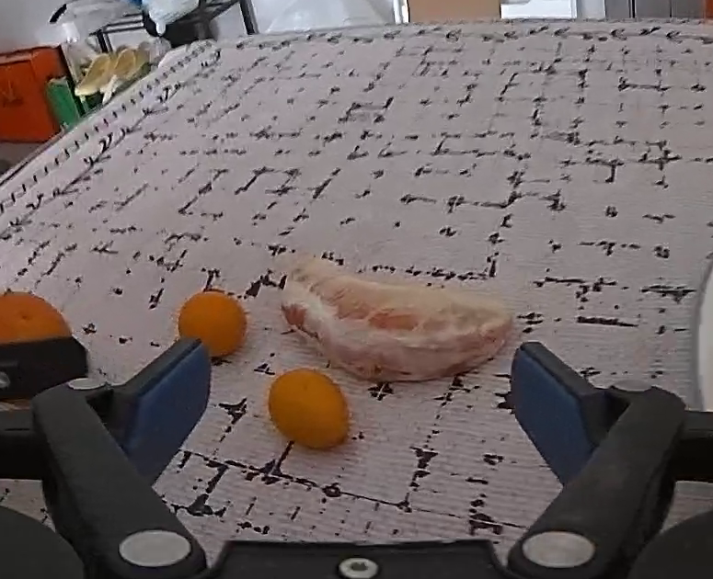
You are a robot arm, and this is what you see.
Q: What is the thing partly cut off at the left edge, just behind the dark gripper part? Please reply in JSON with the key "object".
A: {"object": "orange"}
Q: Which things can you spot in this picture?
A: Citrus fruits, a peeled fruit segment, a patterned cloth, gripper jaws
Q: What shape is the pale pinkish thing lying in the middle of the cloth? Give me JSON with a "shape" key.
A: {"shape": "crescent"}
Q: Distance from camera to the tablecloth at pixel column 523, row 131 minus distance to the small kumquat at pixel column 308, row 408: what is it?
A: 12.1 centimeters.
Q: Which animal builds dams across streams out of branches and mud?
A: The beaver
